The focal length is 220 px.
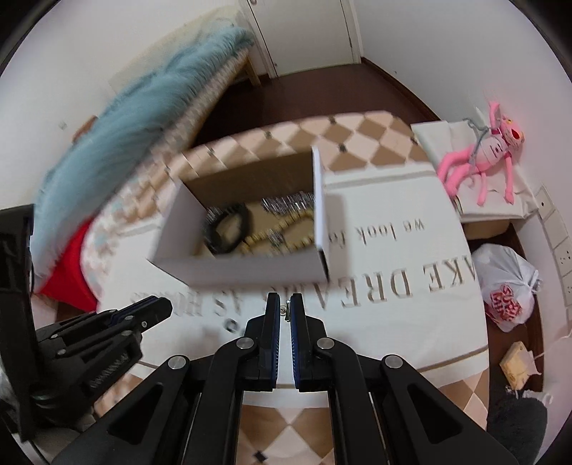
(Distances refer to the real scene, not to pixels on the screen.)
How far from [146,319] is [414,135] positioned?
0.425m

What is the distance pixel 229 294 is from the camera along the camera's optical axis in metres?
0.239

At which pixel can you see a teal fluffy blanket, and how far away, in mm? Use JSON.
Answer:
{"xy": [125, 125], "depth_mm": 398}

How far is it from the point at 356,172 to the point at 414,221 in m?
0.102

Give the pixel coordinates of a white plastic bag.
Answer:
(508,283)

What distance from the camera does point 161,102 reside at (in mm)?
480

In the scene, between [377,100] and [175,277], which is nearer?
[175,277]

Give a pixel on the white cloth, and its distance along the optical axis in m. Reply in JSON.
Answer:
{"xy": [393, 322], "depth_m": 0.177}

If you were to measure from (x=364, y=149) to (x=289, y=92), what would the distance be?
5.093ft

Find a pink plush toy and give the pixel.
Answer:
(490, 157)

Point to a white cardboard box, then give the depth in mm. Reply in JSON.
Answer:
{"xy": [243, 268], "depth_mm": 197}

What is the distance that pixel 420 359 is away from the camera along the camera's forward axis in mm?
152

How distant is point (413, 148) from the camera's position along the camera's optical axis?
0.271 m

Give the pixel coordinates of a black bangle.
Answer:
(229,229)

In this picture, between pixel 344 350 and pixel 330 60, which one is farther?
pixel 330 60

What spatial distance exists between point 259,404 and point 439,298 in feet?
0.668

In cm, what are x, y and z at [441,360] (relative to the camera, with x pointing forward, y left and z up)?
(14.3, -14.6, -10.9)

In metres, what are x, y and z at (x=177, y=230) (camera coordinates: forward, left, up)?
(0.250, 0.132, 0.016)

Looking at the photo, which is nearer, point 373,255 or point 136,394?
point 136,394

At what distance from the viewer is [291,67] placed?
1.649 metres

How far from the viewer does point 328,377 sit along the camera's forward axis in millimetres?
64

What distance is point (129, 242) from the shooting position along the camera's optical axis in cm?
34.7

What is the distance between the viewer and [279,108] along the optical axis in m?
1.328
